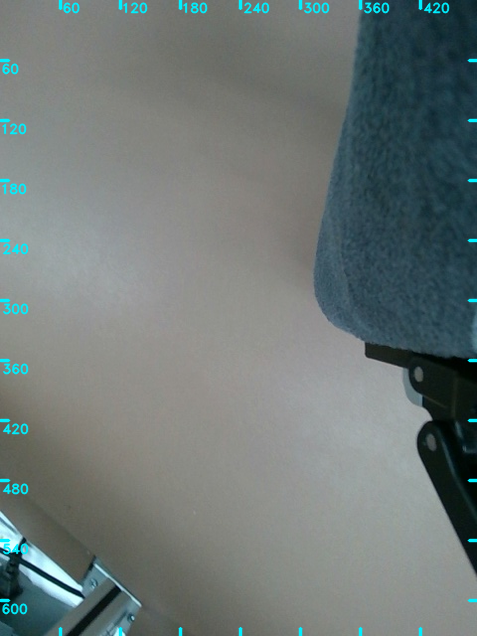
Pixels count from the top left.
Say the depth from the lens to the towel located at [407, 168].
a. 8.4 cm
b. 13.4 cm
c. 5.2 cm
a
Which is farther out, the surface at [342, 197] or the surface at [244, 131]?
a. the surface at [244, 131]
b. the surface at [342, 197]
a
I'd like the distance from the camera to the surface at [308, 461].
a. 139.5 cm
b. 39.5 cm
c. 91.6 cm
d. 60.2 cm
b
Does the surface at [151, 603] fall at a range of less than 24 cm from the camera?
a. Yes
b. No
b
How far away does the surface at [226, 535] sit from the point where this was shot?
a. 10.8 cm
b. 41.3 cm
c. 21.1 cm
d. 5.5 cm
b
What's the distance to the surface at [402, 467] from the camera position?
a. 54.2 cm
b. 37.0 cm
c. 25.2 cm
b
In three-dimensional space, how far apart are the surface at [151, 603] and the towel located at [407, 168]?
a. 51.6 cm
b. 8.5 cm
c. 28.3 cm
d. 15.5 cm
a
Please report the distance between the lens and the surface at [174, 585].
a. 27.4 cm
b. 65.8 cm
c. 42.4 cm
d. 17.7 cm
c
